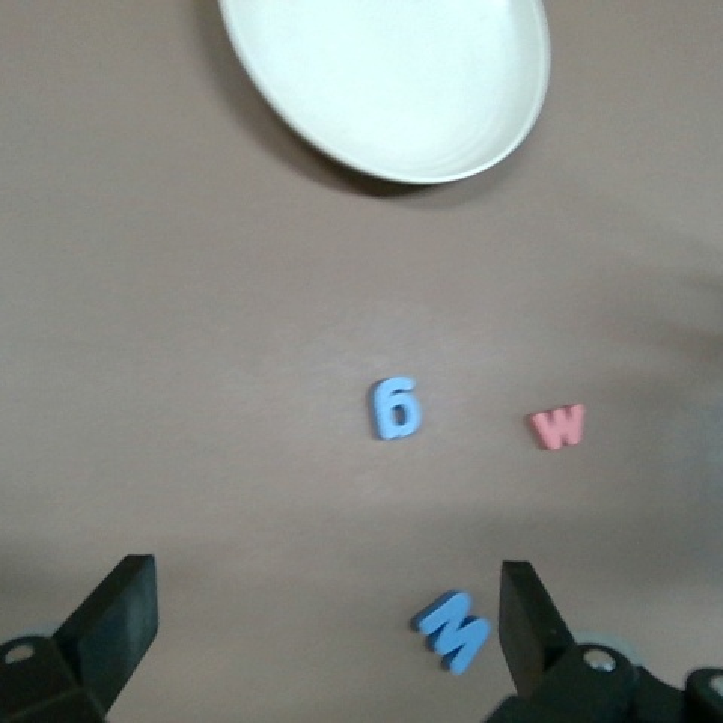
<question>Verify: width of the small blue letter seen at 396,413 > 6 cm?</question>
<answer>no</answer>
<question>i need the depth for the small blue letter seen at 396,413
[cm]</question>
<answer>32.2 cm or so.</answer>
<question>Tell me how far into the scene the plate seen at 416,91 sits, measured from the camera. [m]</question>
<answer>Estimated at 0.347 m.</answer>
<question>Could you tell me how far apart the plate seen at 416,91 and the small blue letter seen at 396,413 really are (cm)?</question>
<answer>approx 19.2 cm</answer>
